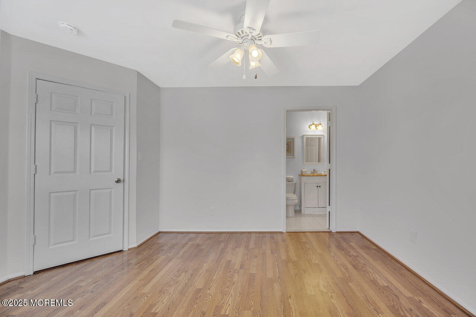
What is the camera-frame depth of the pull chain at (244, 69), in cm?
166.3
